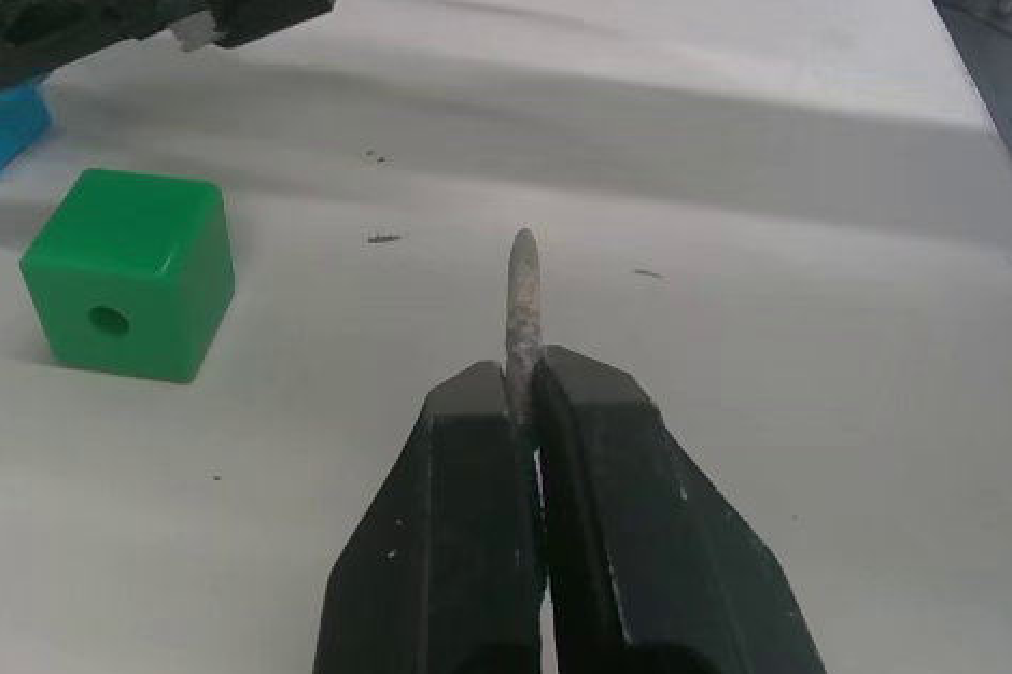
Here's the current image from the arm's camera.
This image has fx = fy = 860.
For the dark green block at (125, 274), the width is 4 centimeters.
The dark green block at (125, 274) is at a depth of 15 centimeters.
